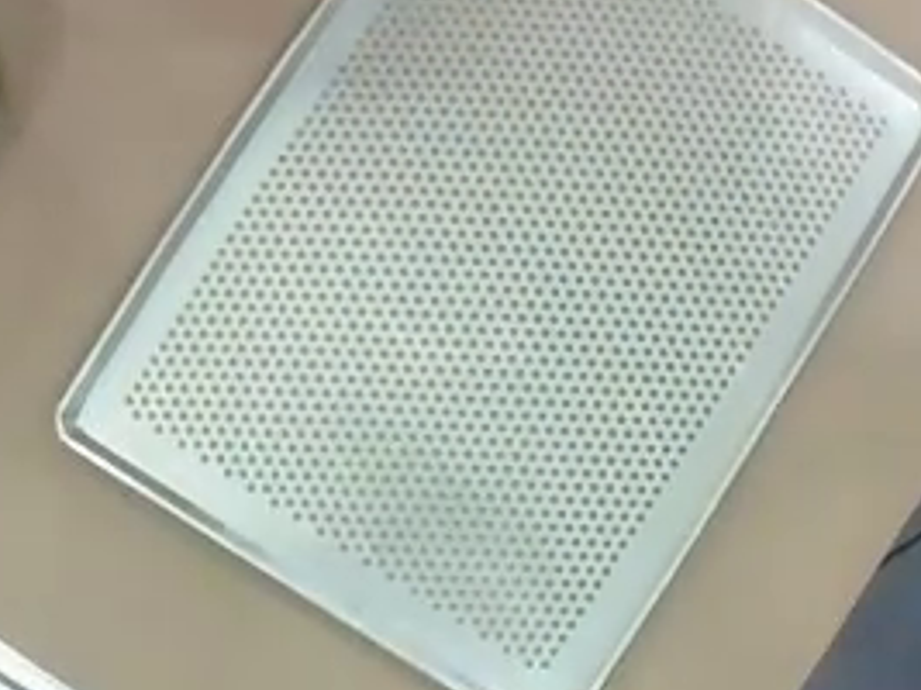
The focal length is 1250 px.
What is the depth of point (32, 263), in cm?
61.7
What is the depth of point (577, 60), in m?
0.617
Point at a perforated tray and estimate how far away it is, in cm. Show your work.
Location: (457, 346)
Edges: (255, 103), (761, 426)
Size in the image = √((761 − 255)² + (426 − 103)²) = 600 px
True size ≈ 30.8 cm
Depth = focal length × true size / size in the image = 1250 × 30.8 / 600 = 64.2 cm
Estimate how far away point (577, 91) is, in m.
0.618
